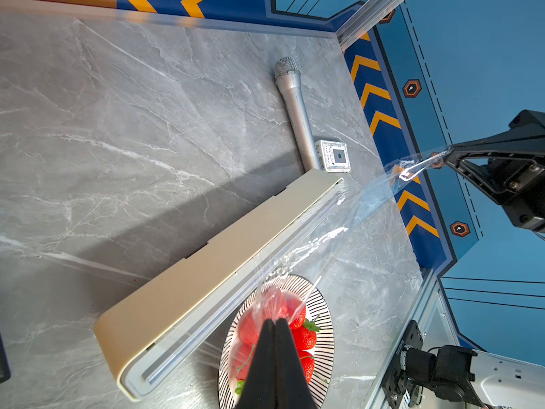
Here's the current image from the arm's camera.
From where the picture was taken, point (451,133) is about 58.6 cm away.
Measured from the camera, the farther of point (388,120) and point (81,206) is point (388,120).
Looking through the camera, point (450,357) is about 46.9 cm away.
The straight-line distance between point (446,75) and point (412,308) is 57.0 cm.
